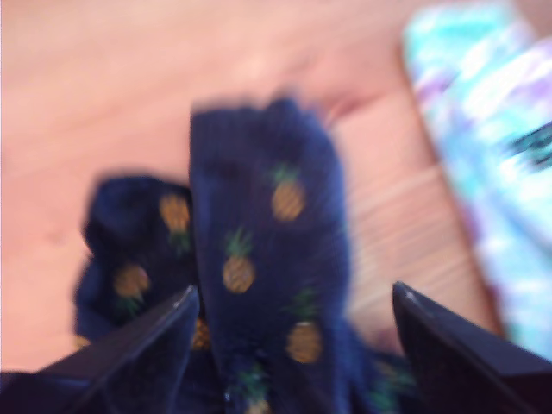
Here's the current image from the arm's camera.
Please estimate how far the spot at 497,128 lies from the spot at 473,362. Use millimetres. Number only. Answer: 172
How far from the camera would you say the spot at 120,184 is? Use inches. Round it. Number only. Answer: 7
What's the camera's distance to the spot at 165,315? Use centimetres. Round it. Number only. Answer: 11
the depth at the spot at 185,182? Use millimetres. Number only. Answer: 182
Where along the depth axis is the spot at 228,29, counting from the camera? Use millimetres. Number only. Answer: 236
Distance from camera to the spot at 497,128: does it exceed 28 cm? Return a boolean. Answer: False
